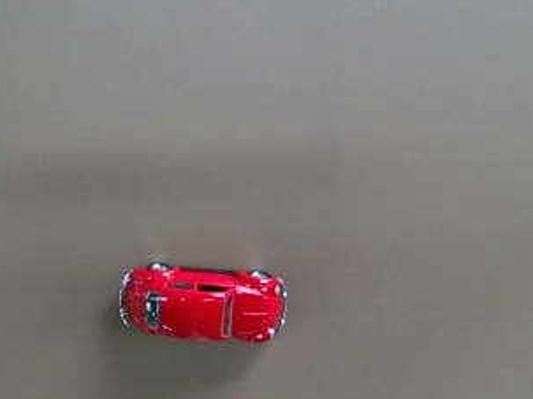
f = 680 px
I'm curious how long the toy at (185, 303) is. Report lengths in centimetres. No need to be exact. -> The span of the toy at (185, 303) along its longest direction is 11 cm.
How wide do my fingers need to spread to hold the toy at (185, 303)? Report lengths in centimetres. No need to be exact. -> The toy at (185, 303) measures 4 cm across.
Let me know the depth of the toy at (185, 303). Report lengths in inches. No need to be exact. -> The camera is separated from the toy at (185, 303) by 17 in.
